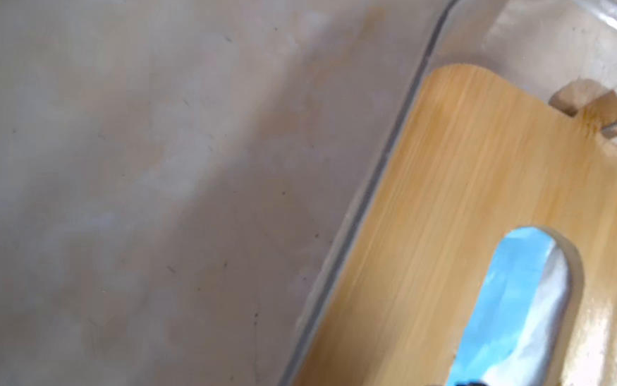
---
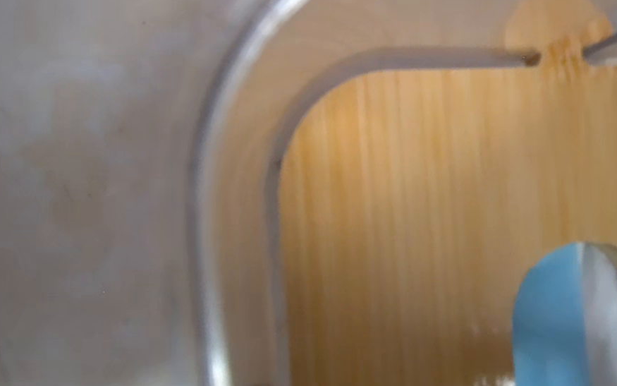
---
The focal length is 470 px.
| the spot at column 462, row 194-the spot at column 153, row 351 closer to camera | the spot at column 462, row 194 |
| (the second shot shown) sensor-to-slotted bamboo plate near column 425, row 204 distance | 9cm |
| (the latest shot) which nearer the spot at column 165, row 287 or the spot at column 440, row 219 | the spot at column 440, row 219 |
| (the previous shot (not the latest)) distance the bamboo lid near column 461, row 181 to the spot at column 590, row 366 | 6cm |
